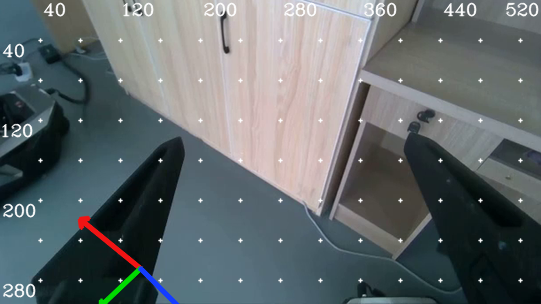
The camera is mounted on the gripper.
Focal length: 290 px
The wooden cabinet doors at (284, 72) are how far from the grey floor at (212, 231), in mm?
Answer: 627
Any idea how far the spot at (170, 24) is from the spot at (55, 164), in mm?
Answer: 822
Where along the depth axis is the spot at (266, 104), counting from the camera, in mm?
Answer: 855
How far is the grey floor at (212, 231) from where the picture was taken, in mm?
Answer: 1043
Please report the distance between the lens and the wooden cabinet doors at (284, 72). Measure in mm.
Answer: 749
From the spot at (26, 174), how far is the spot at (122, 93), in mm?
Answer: 584
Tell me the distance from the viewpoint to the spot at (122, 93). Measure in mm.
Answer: 1505
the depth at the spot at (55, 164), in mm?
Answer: 1215
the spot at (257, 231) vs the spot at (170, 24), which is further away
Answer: spot at (257, 231)
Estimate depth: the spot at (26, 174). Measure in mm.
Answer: 1121
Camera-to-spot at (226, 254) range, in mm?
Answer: 994
